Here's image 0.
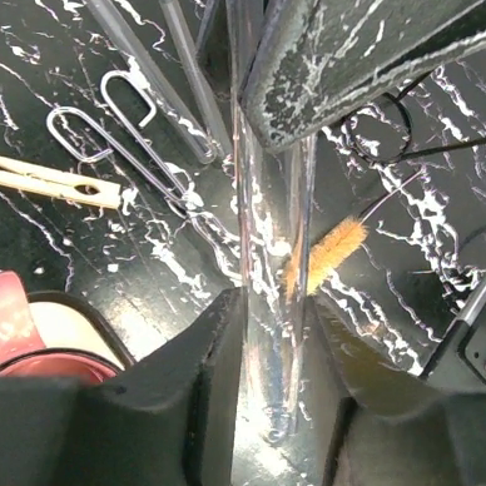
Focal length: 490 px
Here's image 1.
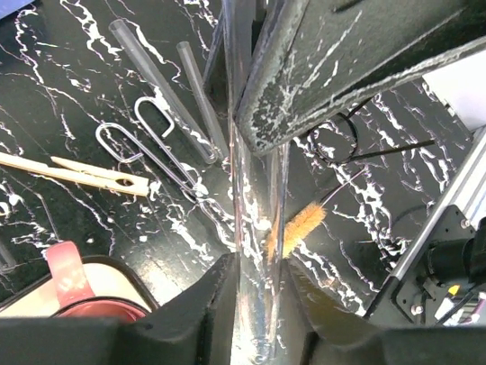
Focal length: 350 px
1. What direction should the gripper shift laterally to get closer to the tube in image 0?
Left
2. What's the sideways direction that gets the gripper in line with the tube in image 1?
Left
